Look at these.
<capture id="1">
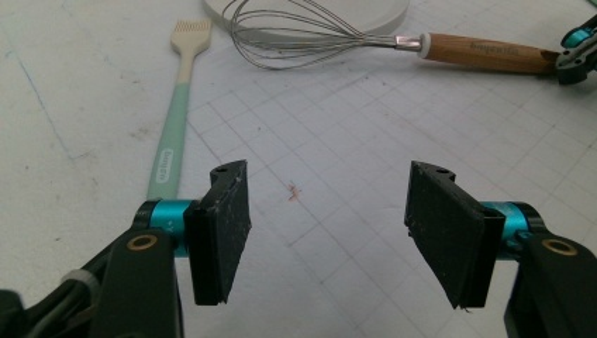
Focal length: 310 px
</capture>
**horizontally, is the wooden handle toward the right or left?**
Right

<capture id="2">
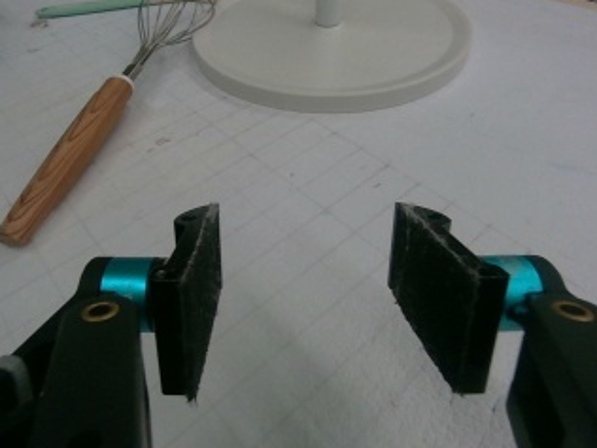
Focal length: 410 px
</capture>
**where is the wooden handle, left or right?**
Left

